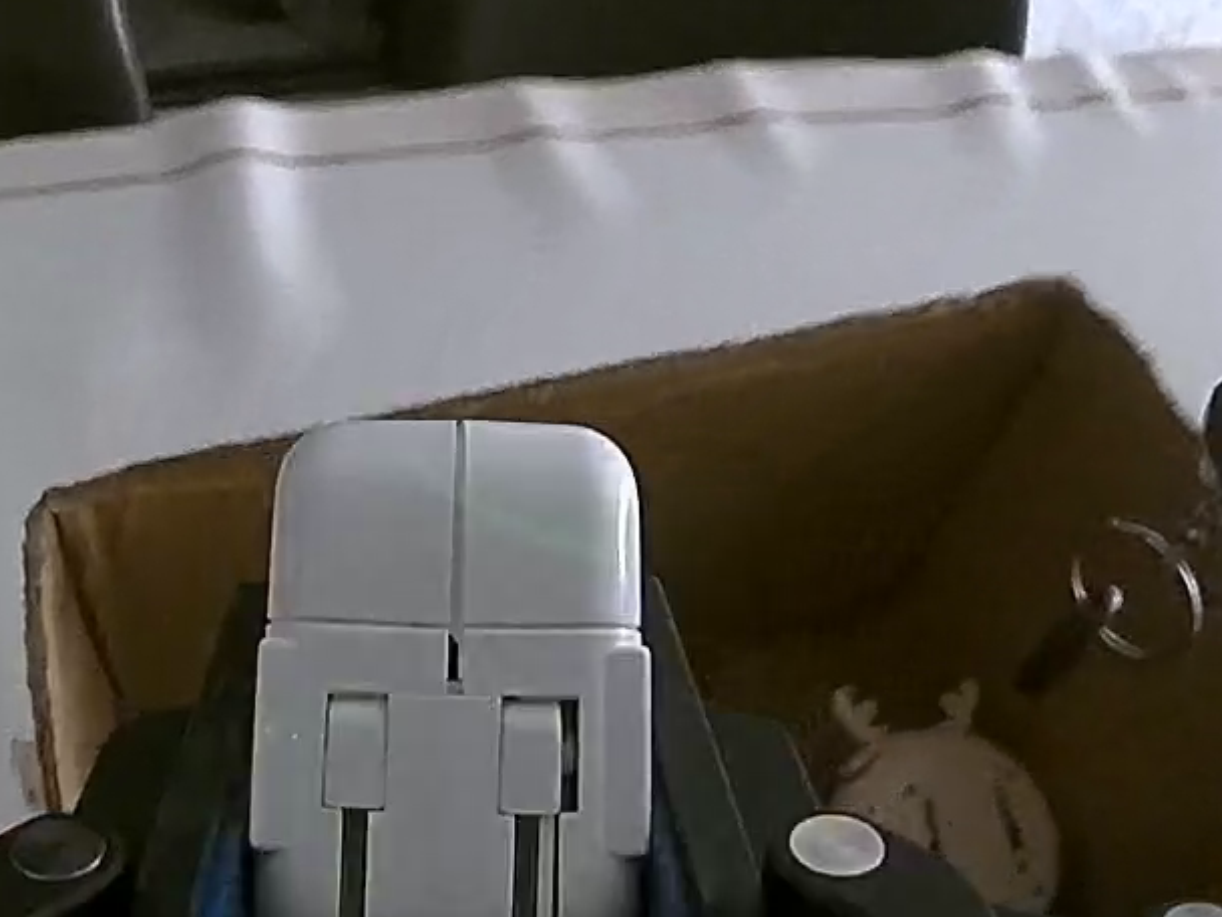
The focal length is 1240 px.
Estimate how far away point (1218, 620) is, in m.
0.226
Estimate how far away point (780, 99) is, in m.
0.536
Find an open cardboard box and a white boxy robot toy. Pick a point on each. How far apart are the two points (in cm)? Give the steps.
Open cardboard box: at (137, 612), depth ~ 24.4 cm
White boxy robot toy: at (453, 722), depth ~ 8.5 cm
Gap across the image ~ 7.2 cm
Depth gap = 24.4 - 8.5 = 15.9 cm
Straight-line distance = sqrt(gap across the image**2 + depth gap**2) = sqrt(7.2**2 + 15.9**2) = 17.5 cm
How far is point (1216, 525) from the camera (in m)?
0.224
